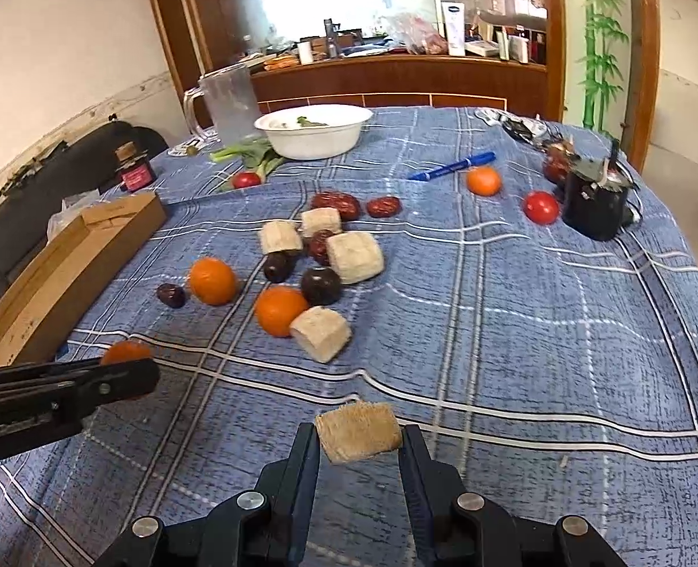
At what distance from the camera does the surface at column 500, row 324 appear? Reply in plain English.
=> 196 millimetres, roughly.
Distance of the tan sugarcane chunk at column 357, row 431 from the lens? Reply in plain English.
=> That's 104 millimetres.
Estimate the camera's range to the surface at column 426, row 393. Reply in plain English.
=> It's 171 millimetres away.
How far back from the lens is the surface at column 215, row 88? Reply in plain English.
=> Somewhere near 464 millimetres.
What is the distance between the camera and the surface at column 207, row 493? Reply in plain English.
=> About 142 millimetres from the camera.
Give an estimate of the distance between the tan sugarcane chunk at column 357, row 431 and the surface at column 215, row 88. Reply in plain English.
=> Roughly 550 millimetres in a straight line.
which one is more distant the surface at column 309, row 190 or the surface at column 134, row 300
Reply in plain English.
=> The surface at column 309, row 190 is farther.
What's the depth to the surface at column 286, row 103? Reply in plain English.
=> Somewhere near 1079 millimetres.
